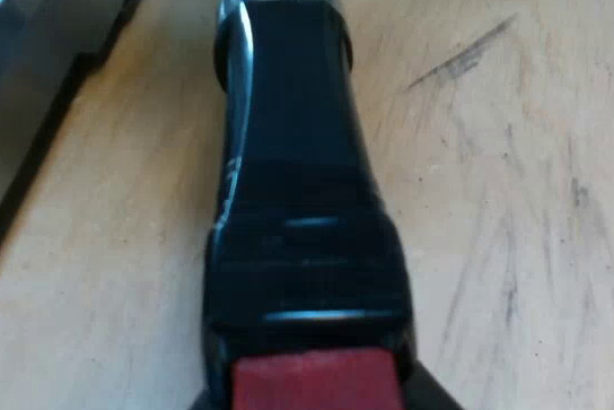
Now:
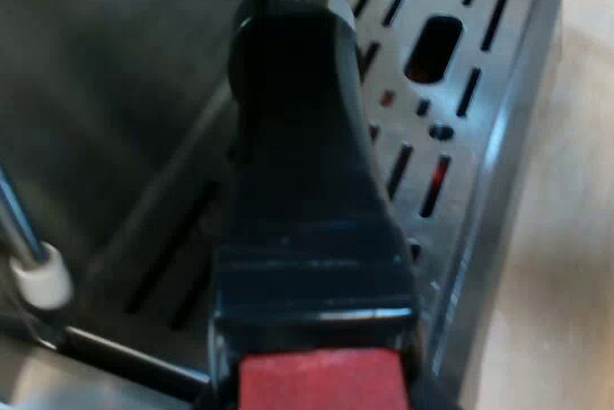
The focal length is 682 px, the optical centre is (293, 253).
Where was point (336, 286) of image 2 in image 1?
moved
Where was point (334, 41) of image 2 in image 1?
moved
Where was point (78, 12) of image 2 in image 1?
out of view
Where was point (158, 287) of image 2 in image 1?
out of view
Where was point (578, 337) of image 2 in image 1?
[101, 344]
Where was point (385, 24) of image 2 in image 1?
out of view
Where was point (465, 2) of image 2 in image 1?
out of view
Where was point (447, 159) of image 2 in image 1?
out of view
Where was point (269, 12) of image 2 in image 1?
moved
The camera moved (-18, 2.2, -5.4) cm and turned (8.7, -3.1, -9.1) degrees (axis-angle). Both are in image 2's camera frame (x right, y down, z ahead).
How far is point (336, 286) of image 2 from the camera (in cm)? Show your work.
Match in image 1: it moved, so can't triangulate
Depth by eye ≈ 8.3 cm
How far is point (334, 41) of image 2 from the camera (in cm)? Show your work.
Match in image 1: it moved, so can't triangulate
Depth by eye ≈ 12.0 cm
